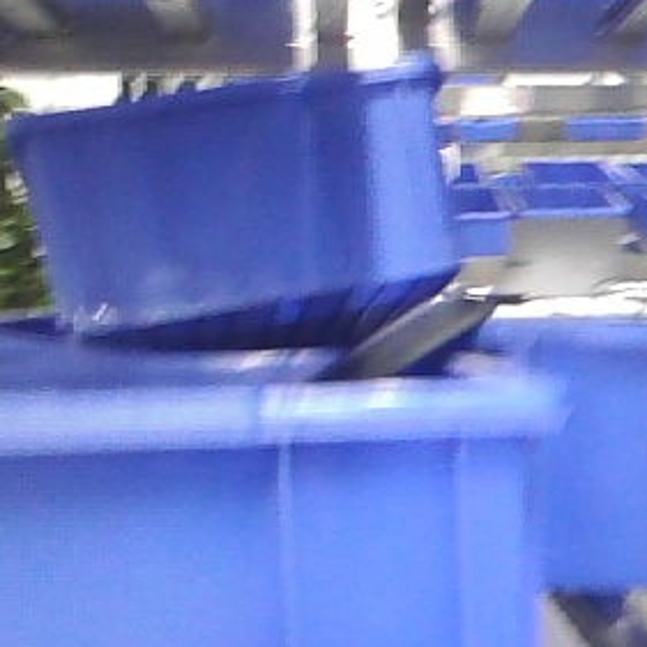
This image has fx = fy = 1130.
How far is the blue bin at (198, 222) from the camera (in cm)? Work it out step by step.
Real size ≈ 32.6 cm
Edges: (45, 241), (443, 194)
Apparent size = √((443 - 45)² + (241 - 194)²) = 401 px
Distance from the camera = focal length × real size / apparent size = 1130 × 32.6 / 401 = 91.9 cm
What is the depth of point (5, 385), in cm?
83.6
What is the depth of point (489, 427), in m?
0.44
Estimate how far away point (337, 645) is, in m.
0.45
